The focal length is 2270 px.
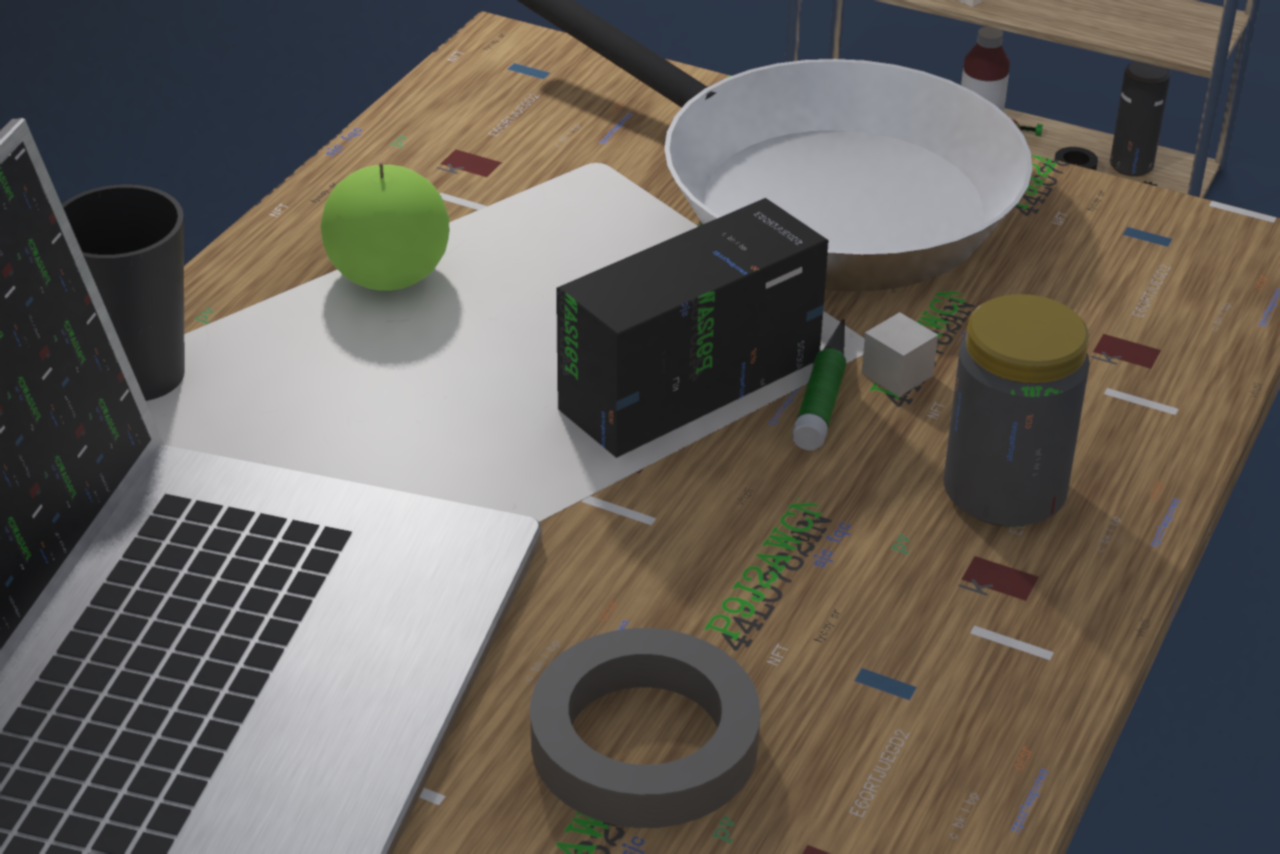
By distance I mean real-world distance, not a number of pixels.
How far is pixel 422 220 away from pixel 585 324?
0.17m

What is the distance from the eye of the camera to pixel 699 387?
4.345 ft

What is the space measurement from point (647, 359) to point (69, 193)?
1580mm

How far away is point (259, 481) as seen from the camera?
1272 millimetres

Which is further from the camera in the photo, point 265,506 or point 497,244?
point 497,244

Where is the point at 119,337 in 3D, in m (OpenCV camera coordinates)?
(-0.300, -0.052, 1.309)

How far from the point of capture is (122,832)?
1070mm

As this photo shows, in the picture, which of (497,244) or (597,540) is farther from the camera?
(497,244)

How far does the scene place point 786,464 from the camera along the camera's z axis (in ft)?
4.29

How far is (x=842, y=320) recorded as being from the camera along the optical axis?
1400 millimetres

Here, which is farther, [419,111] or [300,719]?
[419,111]

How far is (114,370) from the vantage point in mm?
1252

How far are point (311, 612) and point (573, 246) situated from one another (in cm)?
38.2

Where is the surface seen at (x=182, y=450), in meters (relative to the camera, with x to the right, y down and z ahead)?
(-0.260, 0.013, 1.292)

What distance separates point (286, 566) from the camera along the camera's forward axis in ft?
3.99

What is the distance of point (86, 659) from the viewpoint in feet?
3.81

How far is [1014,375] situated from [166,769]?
47.9 centimetres

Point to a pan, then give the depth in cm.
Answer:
[834,153], 156.4 cm
